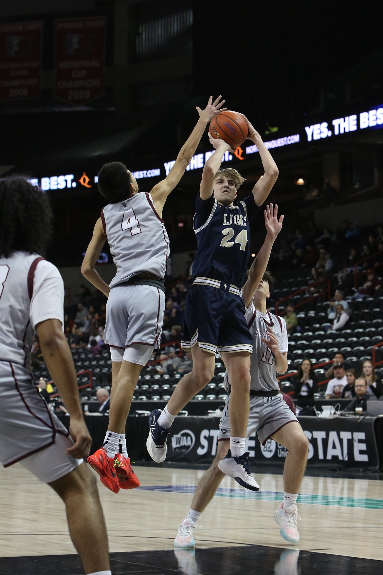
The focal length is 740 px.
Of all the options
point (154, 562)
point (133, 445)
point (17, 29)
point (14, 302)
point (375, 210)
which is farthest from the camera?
point (17, 29)

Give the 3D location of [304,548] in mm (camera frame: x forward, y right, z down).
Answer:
(5027, 764, 1766)

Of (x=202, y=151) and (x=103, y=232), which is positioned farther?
(x=202, y=151)

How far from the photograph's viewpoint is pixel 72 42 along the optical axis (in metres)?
30.2

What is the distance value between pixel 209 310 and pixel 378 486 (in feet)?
17.8

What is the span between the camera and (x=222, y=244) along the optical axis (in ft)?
16.9

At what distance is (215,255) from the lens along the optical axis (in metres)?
5.18

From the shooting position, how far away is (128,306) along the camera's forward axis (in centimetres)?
491

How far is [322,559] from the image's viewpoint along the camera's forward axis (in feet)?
14.8

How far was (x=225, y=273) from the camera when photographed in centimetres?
516

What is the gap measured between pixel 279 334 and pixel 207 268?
3.75ft

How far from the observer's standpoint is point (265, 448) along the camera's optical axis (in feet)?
41.8

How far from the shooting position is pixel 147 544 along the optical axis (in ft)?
17.0

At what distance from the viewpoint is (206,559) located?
455cm

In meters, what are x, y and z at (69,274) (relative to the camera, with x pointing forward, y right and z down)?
(33.50, -5.49, -0.57)

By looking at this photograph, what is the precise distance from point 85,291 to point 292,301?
11781 millimetres

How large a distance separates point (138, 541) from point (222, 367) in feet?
38.8

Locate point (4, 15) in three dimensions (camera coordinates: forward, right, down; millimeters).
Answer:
(33969, -8579, -12459)

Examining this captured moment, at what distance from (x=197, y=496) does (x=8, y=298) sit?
295 centimetres

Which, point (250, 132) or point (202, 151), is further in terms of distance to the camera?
point (202, 151)

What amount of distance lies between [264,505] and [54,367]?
5.42 m

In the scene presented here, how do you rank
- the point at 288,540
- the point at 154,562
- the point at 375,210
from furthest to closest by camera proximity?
the point at 375,210, the point at 288,540, the point at 154,562

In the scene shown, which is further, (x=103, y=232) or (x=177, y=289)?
(x=177, y=289)
